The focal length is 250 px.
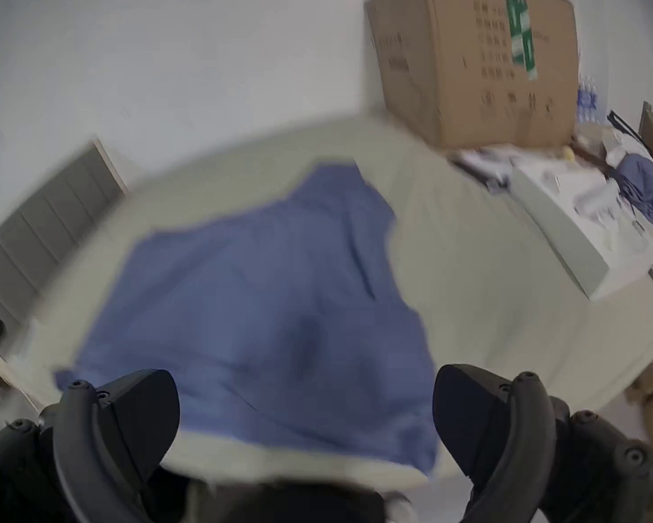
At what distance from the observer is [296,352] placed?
0.985 ft

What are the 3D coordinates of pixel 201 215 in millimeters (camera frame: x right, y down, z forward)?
(-333, -123, 616)

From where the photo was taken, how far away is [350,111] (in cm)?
104.6

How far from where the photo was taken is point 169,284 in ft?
1.426

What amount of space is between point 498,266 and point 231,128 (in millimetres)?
1195

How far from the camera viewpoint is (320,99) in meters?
0.998

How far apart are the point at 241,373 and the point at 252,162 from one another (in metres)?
0.732

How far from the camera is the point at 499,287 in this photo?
29.8cm

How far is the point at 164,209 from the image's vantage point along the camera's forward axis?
735mm

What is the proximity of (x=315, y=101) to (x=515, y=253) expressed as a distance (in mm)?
1036

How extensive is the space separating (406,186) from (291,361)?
0.409 meters

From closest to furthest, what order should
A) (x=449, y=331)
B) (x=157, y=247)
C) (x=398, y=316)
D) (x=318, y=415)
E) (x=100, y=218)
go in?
(x=318, y=415) < (x=449, y=331) < (x=398, y=316) < (x=157, y=247) < (x=100, y=218)

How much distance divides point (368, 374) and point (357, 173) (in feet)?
1.495

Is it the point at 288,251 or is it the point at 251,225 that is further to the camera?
the point at 251,225

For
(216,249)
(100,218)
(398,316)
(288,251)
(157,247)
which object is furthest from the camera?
(100,218)

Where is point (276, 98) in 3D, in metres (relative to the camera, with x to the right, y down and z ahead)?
(-0.211, -0.735, 0.975)

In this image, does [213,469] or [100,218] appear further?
[100,218]

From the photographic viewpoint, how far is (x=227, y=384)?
276mm

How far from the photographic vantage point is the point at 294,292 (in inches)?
14.44

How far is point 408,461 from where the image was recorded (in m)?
0.190

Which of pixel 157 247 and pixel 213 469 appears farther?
pixel 157 247

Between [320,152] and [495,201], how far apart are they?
0.519 meters

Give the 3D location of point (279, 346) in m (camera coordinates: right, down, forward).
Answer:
(-0.059, 0.109, 0.310)
